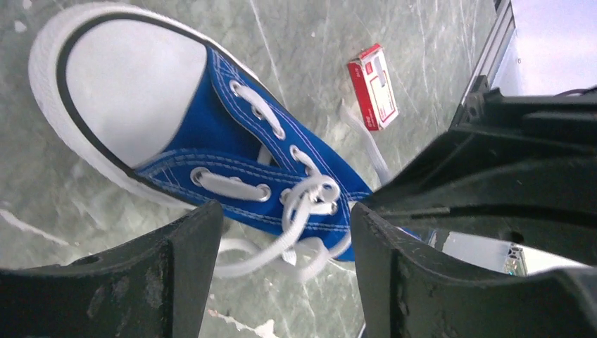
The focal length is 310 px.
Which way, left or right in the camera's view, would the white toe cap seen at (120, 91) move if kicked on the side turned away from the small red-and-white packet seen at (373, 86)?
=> right
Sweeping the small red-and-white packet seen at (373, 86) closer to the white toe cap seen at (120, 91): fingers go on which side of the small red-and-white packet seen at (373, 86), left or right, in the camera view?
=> right
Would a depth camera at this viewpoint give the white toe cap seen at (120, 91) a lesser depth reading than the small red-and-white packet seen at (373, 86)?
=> yes
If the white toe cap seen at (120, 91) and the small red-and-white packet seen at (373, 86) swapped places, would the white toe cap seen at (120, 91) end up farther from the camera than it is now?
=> yes
